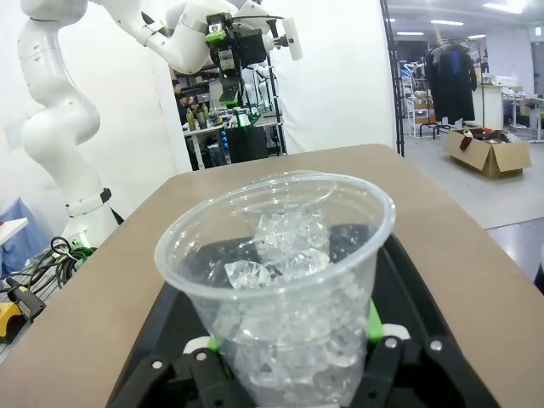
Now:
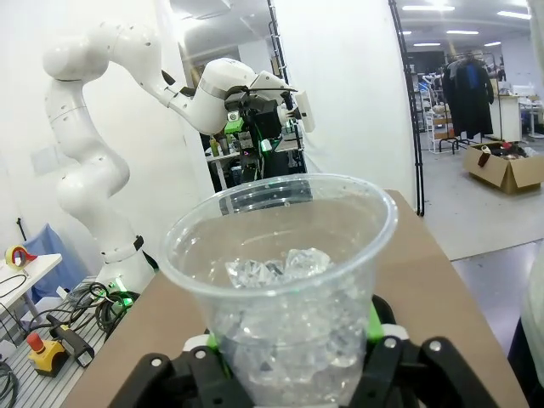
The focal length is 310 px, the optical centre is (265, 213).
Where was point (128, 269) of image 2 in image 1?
[93, 223]
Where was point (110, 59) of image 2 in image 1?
[89, 0]
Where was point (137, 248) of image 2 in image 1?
[103, 200]
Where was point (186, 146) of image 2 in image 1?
[162, 112]
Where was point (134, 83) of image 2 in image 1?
[112, 49]
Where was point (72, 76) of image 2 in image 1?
[48, 16]
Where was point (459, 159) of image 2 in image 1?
[439, 143]
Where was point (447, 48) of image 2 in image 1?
[431, 35]
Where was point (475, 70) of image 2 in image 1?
[459, 56]
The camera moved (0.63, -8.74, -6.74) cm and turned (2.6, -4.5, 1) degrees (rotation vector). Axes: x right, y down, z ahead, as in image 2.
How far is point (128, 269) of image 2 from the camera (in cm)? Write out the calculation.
In image 1: (93, 223)
Lens distortion: too large to triangulate
Estimated depth ≈ 78.6 cm
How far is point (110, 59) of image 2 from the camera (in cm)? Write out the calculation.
In image 1: (89, 0)
Lens distortion: too large to triangulate
Estimated depth ≈ 62.5 cm
